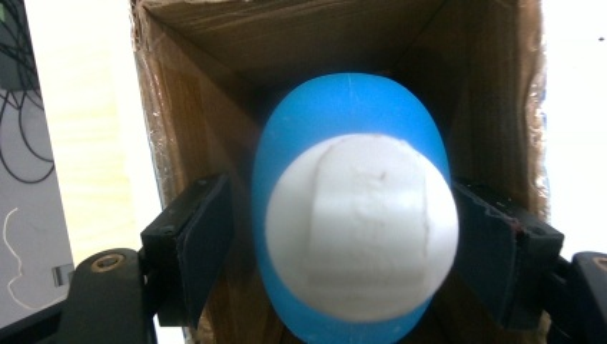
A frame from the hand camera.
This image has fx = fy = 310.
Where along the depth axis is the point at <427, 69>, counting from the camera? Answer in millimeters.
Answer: 140 millimeters
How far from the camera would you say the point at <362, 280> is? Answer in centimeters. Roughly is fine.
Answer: 6 centimeters
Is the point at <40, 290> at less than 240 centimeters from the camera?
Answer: yes
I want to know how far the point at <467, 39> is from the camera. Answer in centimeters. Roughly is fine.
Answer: 10 centimeters
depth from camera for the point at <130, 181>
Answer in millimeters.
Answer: 278 millimeters
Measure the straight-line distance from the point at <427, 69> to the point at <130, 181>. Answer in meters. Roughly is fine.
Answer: 0.26 meters
